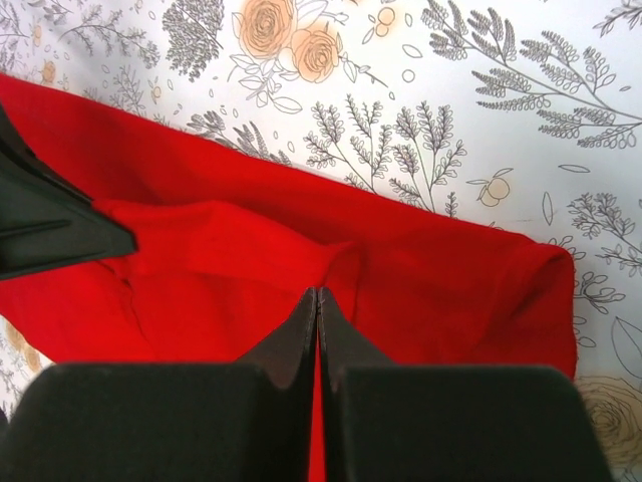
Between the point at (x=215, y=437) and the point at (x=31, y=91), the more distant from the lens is the point at (x=31, y=91).
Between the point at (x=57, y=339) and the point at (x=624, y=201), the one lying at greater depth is the point at (x=57, y=339).
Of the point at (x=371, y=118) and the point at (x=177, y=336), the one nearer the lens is the point at (x=371, y=118).
